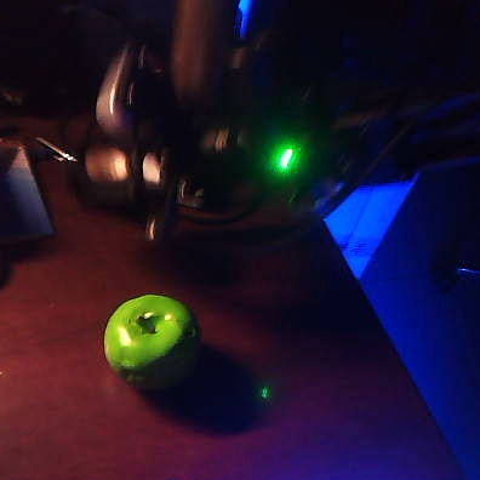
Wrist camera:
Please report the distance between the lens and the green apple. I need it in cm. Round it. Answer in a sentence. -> The scene depth at the green apple is 45 cm.
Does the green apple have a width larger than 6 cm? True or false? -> true
